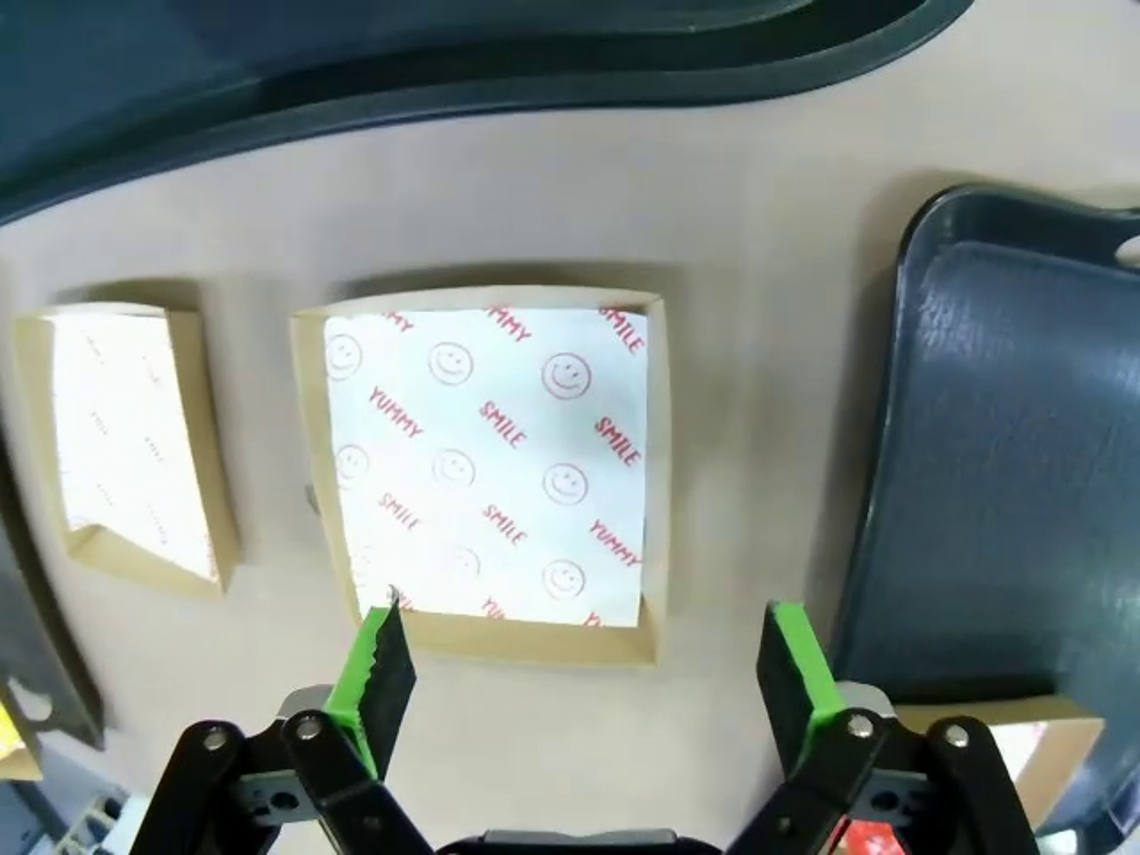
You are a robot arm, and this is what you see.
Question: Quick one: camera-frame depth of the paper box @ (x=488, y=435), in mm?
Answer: 250

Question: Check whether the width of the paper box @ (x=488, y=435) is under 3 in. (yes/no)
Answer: no

